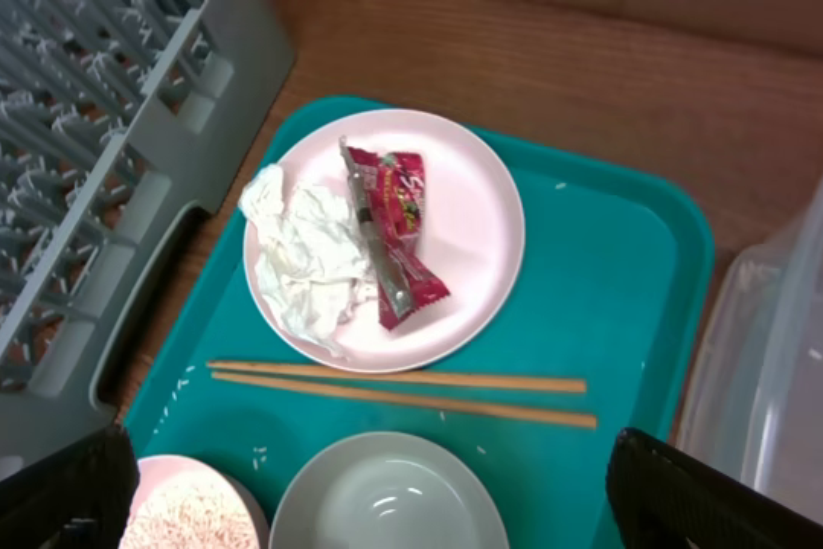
**In this image, is the bowl near (x=384, y=493) less than 10 centimetres from the tips of the fingers?
[A] Yes
[B] No**
[B] No

**How far does the hand have to reach forward to get level with the teal tray near (x=595, y=321)?
[A] 12.6 centimetres
[B] 19.0 centimetres**
[B] 19.0 centimetres

**State the lateral offset of the teal tray near (x=595, y=321) with respect to the gripper tips.
[A] 13.6 centimetres to the right
[B] 13.6 centimetres to the left**
[A] 13.6 centimetres to the right

**Would the hand remain short of the white plate near (x=473, y=237) following a 13 centimetres forward move along its axis?
[A] No
[B] Yes**
[B] Yes

